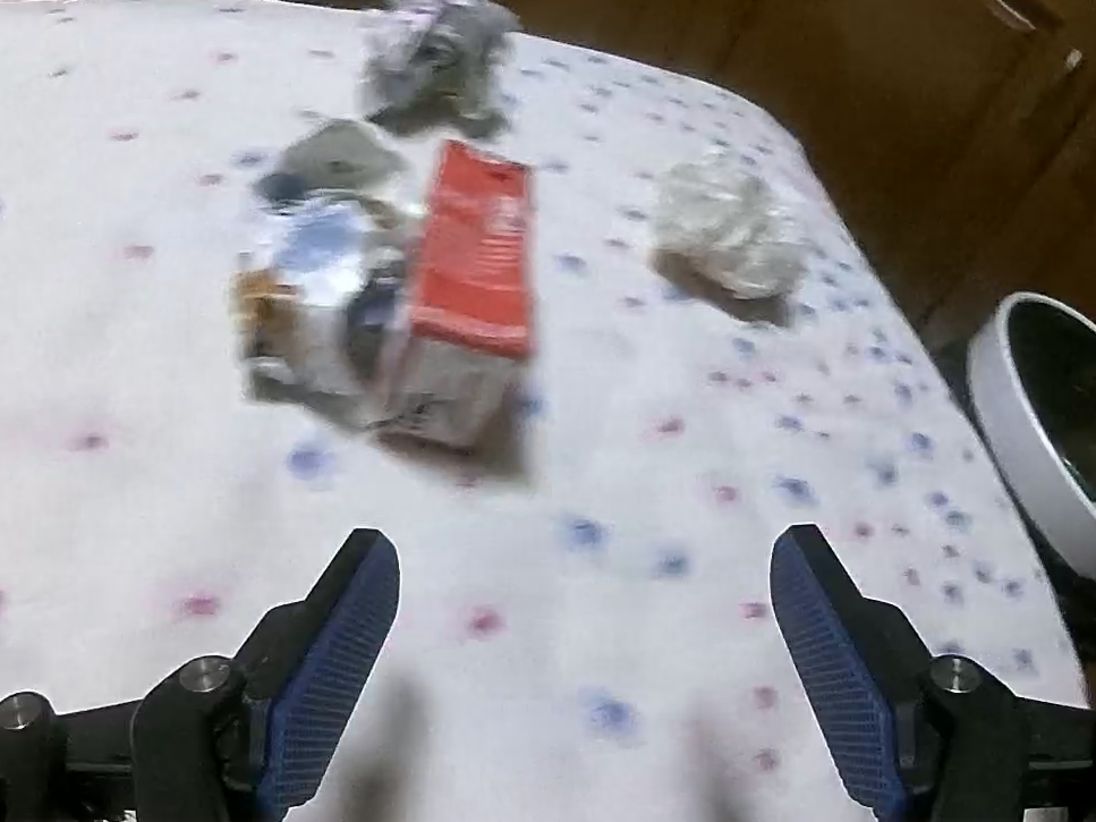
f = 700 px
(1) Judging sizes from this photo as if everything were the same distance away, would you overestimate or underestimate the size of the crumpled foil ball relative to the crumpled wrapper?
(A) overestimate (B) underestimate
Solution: B
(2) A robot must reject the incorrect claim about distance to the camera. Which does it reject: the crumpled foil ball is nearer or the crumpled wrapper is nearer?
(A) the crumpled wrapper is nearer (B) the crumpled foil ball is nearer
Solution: B
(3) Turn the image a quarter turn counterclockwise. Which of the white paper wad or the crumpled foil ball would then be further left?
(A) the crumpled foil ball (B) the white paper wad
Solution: A
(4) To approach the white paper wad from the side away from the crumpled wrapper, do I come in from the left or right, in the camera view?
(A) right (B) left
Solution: A
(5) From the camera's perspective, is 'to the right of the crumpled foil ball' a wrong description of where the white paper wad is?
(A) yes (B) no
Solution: B
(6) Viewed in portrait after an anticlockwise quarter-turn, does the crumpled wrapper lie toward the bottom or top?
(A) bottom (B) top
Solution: A
